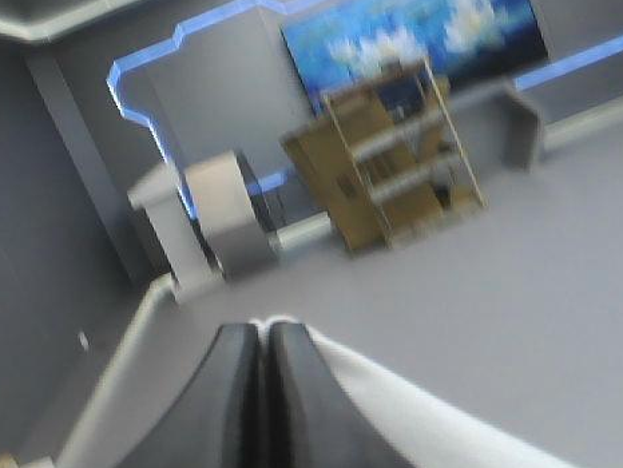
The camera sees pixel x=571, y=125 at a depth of 514 cm.
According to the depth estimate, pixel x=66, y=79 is 549 cm from the camera.
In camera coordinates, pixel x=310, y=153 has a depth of 460 cm.
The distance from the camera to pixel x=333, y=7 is 501 cm.
